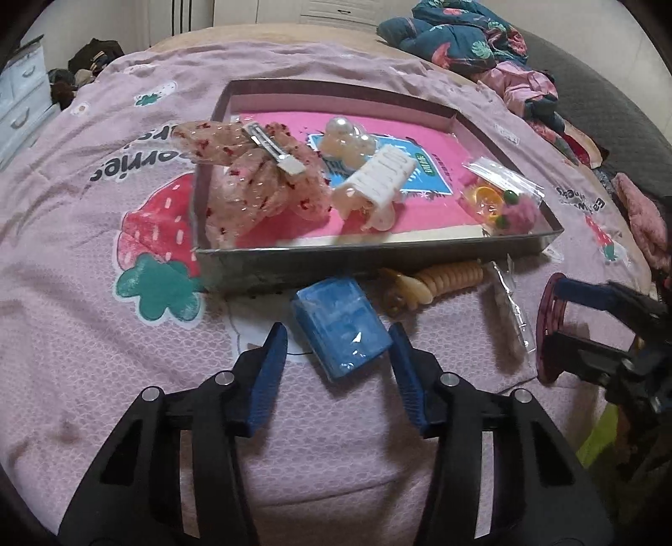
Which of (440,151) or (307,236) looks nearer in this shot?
(307,236)

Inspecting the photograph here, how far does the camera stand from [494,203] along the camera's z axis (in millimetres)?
206

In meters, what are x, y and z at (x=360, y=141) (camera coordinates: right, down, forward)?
(0.018, -0.094, 0.177)

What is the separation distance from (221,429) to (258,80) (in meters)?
0.29

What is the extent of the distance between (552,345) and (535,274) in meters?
0.08

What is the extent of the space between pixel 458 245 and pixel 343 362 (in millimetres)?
88

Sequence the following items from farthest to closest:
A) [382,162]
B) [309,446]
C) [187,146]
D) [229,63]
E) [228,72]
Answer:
[229,63] → [228,72] → [382,162] → [187,146] → [309,446]

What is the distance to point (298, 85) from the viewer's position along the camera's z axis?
23.0 cm

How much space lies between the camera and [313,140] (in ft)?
0.71

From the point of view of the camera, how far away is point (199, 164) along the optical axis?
12.0 cm

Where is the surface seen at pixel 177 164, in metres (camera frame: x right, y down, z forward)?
(-0.127, -0.083, 0.167)

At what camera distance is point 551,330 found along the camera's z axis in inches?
5.81

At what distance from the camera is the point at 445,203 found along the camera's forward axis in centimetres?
20.7

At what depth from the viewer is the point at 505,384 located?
0.12 metres

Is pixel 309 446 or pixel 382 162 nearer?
pixel 309 446

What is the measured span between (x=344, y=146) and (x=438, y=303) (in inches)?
5.12

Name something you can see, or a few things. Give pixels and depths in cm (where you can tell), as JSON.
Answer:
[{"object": "tray", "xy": [420, 248], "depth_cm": 12.4}, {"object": "small box", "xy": [340, 324], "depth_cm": 10.9}, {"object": "coiled hair tie", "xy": [445, 277]}, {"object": "bed", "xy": [105, 357]}]

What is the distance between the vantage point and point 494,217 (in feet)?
0.66
